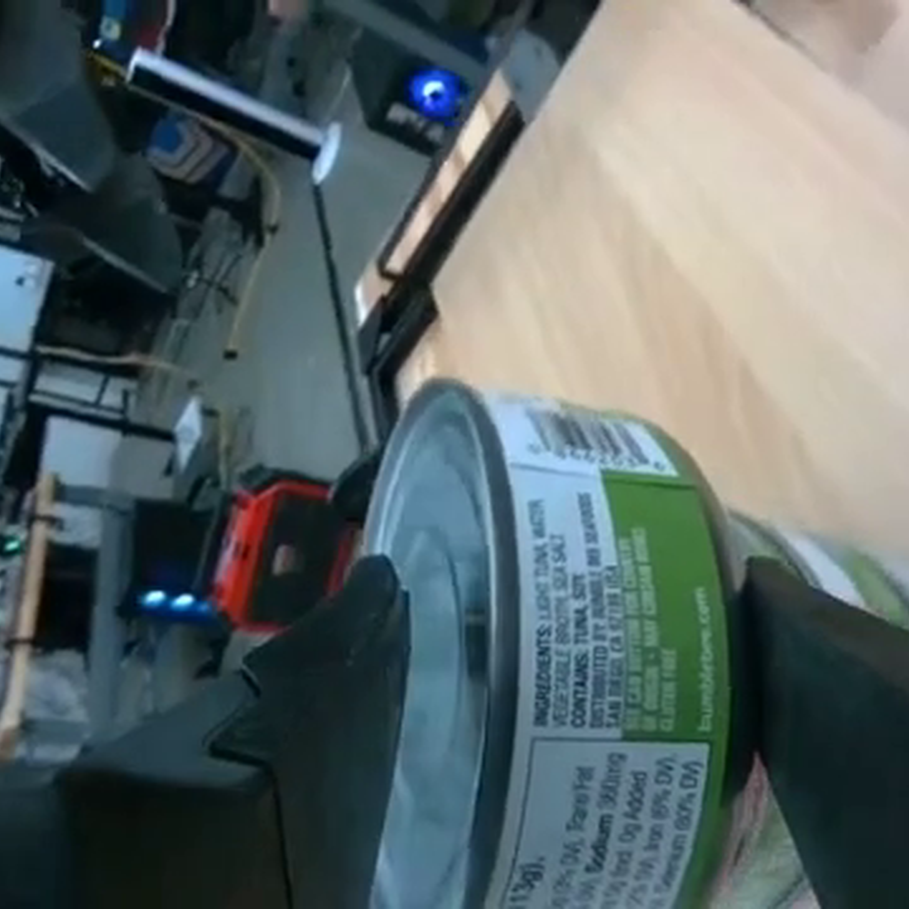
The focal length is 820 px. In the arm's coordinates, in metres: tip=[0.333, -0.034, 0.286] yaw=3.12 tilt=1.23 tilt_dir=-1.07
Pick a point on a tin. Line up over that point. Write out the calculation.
Tin: pixel (536, 660)
Going straight down, the gripper lands at: (568, 605)
Error right in the picture ≈ 0.010 m, ignoring height (the point only appears left of the landing spot because of the viewpoint)
Error up in the picture ≈ -0.014 m
Picture right, in the arm's axes = (cos(yaw), sin(yaw)) = (cos(3.12), sin(3.12)) = (-1.000, 0.022)
Picture up, in the arm's axes = (-sin(yaw), cos(yaw)) = (-0.022, -1.000)
Move = error right × picture right + error up × picture up = 0.010 × (-1.000, 0.022) + (-0.014) × (-0.022, -1.000) = (-0.010, 0.014) m
Goal = tip + move = (0.333, -0.034) + (-0.010, 0.014) = (0.323, -0.020) m
Length of the move = √((-0.010)² + 0.014²) = 0.017 m
Lined up before moving (within 0.02 m)? 0.017 < 0.02, so yes
